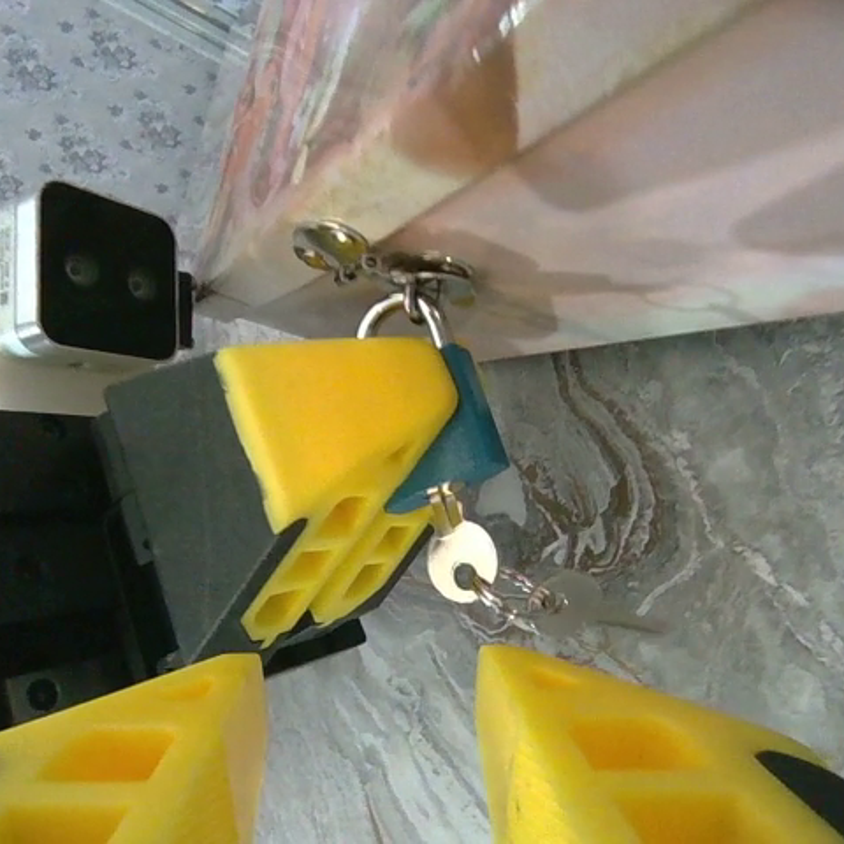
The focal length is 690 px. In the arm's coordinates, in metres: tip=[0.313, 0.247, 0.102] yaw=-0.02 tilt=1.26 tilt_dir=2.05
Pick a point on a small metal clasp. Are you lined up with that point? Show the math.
Small metal clasp: pixel (327, 248)
Spot straight below the gripper: (730, 723)
Offset right in the picture ~ 0.004 m
Offset up in the picture ~ 0.074 m
Picture right, in the arm's axes = (cos(yaw), sin(yaw)) = (cos(-0.02), sin(-0.02)) = (1.000, -0.020)
Picture up, in the arm's axes = (-sin(yaw), cos(yaw)) = (0.020, 1.000)
Move = offset right * picture right + offset up * picture up = 0.004 * (1.000, -0.020) + 0.074 * (0.020, 1.000) = (0.005, 0.074) m
New position = tip + move = (0.313, 0.247) + (0.005, 0.074) = (0.318, 0.321) m
Length of the move = sqrt(0.005**2 + 0.074**2) = 0.074 m
Lined up (within 0.02 m)? 0.074 >= 0.02, so no
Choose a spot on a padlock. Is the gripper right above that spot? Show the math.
Padlock: pixel (458, 442)
Spot straight below the gripper: (730, 723)
Offset right in the picture ~ 0.002 m
Offset up in the picture ~ 0.042 m
Picture right, in the arm's axes = (cos(yaw), sin(yaw)) = (cos(-0.02), sin(-0.02)) = (1.000, -0.020)
Picture up, in the arm's axes = (-sin(yaw), cos(yaw)) = (0.020, 1.000)
Move = offset right * picture right + offset up * picture up = 0.002 * (1.000, -0.020) + 0.042 * (0.020, 1.000) = (0.003, 0.042) m
New position = tip + move = (0.313, 0.247) + (0.003, 0.042) = (0.316, 0.289) m
Length of the move = sqrt(0.003**2 + 0.042**2) = 0.042 m
Lined up (within 0.02 m)? 0.042 >= 0.02, so no
